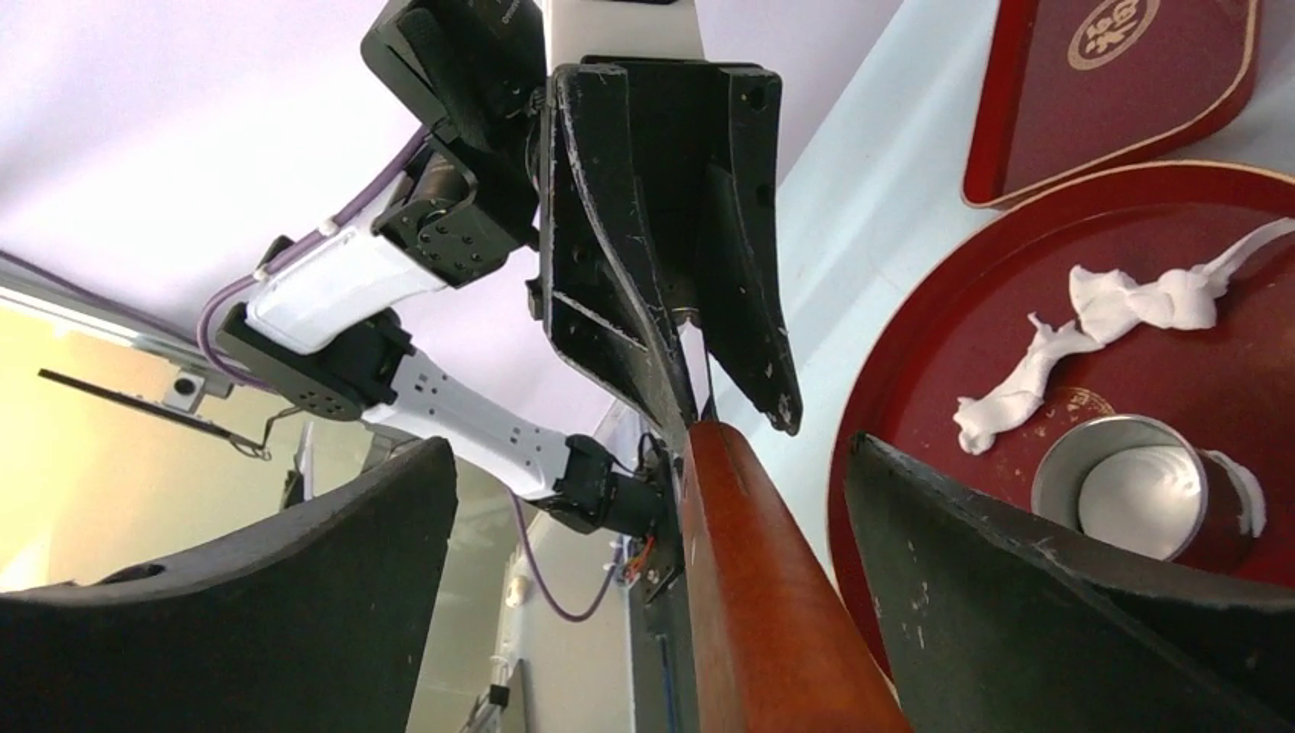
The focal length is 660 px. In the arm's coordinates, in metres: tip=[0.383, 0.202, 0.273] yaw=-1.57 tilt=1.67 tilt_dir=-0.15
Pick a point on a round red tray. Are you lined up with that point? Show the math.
Round red tray: at (1144, 220)
Where the gripper would land if lowered vertically: (1244, 703)
Offset right in the image ≈ 0.094 m (measured parallel to the ground, though from here the point appears left of the landing spot)
Offset up in the image ≈ 0.212 m
Image right, in the arm's axes = (cos(yaw), sin(yaw)) = (cos(-1.57), sin(-1.57)) = (0.001, -1.000)
Image up, in the arm's axes = (-sin(yaw), cos(yaw)) = (1.000, 0.001)
Move = offset right × image right + offset up × image up = 0.094 × (0.001, -1.000) + 0.212 × (1.000, 0.001) = (0.212, -0.094) m
Target = tip + move = (0.383, 0.202) + (0.212, -0.094) = (0.595, 0.108) m
Length of the move = √(0.212² + (-0.094)²) = 0.232 m
Lined up (within 0.02 m)? 0.232 ≥ 0.02, so no
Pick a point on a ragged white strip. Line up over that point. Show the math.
Ragged white strip: at (1117, 304)
Where the gripper would land if lowered vertically: (1244, 703)
Offset right in the image ≈ 0.059 m (measured parallel to the ground, though from here the point appears left of the landing spot)
Offset up in the image ≈ 0.171 m
Image right, in the arm's axes = (cos(yaw), sin(yaw)) = (cos(-1.57), sin(-1.57)) = (0.001, -1.000)
Image up, in the arm's axes = (-sin(yaw), cos(yaw)) = (1.000, 0.001)
Move = offset right × image right + offset up × image up = 0.059 × (0.001, -1.000) + 0.171 × (1.000, 0.001) = (0.171, -0.059) m
Target = tip + move = (0.383, 0.202) + (0.171, -0.059) = (0.554, 0.143) m
Length of the move = √(0.171² + (-0.059)²) = 0.181 m
Lined up already (within 0.02 m)? 0.181 ≥ 0.02, so no
